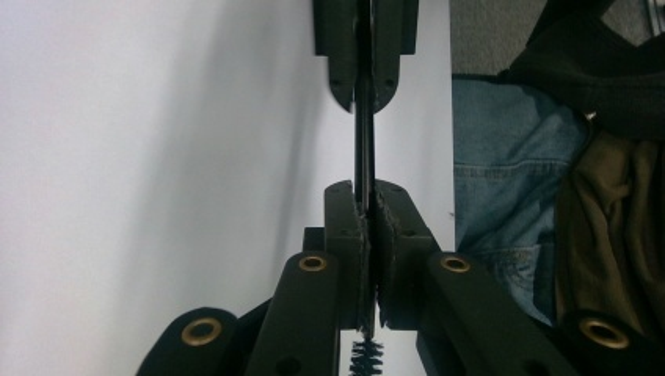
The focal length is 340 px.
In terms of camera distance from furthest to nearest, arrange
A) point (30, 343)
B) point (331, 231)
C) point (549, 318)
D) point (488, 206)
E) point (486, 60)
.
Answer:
point (486, 60) > point (488, 206) > point (549, 318) > point (30, 343) > point (331, 231)

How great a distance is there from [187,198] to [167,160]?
27 millimetres

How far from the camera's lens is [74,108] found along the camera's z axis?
21.1cm

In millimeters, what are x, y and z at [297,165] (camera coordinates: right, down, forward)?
(-21, -14, 201)

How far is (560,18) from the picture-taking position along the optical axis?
0.378 m

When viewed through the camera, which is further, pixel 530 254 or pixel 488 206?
pixel 488 206

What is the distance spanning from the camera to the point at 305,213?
193 millimetres

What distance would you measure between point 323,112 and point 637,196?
222mm

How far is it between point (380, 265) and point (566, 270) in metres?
0.228

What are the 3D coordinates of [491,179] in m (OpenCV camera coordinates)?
(0.141, -0.008, 0.301)

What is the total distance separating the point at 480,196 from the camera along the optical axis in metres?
0.302

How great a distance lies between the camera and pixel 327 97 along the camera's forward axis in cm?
21.3

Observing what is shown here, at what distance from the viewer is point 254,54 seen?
22.2 centimetres

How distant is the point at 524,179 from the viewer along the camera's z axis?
300 millimetres

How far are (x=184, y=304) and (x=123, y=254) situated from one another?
45 mm

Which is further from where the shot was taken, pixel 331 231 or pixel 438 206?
pixel 438 206

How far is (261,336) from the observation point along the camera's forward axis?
5.4cm
